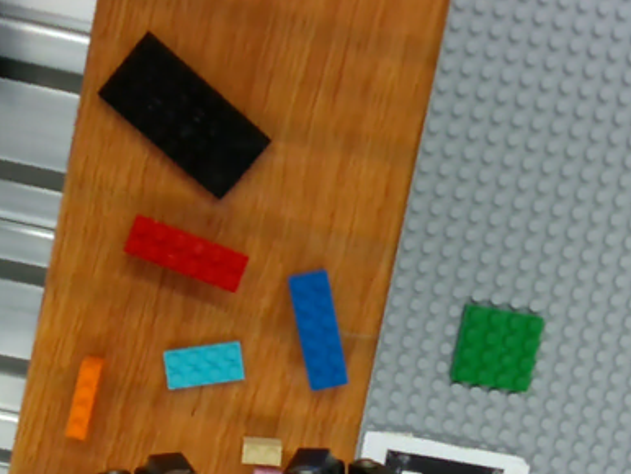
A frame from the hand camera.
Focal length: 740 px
A crop window is centered on the red block at pixel column 169, row 247. To re-center it on the green block at pixel column 499, row 335, which way should it slide, left or right?
right

Cropping slivers off the image's upper edge, which object is lost sooner, the larger black block at pixel column 159, row 93 or the red block at pixel column 169, row 247?
the larger black block

From the camera's view, which side of the larger black block at pixel column 159, row 93 faces away from the grey baseplate at pixel column 584, row 223, left or right, so a sideways reach there won't hit the grey baseplate at pixel column 584, row 223?
left

For the grey baseplate at pixel column 584, row 223 to come early in a sideways sweep across the picture, which side should the sweep start on, left or right?
right

If a robot wrongly reported which side of the larger black block at pixel column 159, row 93 the green block at pixel column 499, row 335 is on, what did it report, left or right?
left

If the photo were read like a map with north at the top, which of the red block at pixel column 169, row 247 or the green block at pixel column 499, row 335 would be further south?
the green block

